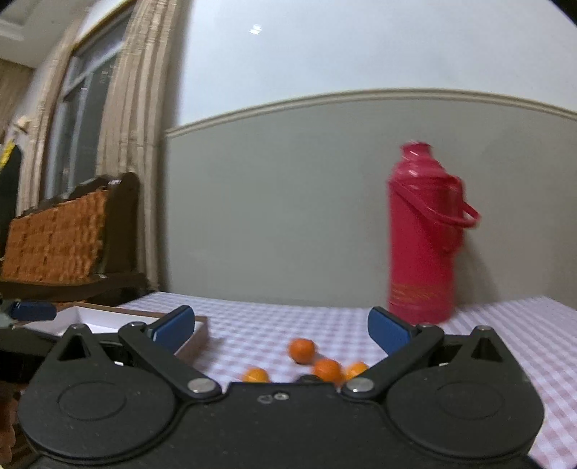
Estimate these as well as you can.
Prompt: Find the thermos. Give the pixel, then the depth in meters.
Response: 422,234, 0.448 metres

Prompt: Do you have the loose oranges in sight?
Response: Yes

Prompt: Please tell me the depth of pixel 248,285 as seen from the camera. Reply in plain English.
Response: Maybe 0.742 metres.

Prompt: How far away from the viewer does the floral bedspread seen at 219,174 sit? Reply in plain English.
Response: No floral bedspread in view, so I can't say.

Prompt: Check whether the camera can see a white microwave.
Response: No

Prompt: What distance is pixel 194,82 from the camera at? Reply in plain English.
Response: The depth is 0.823 metres.

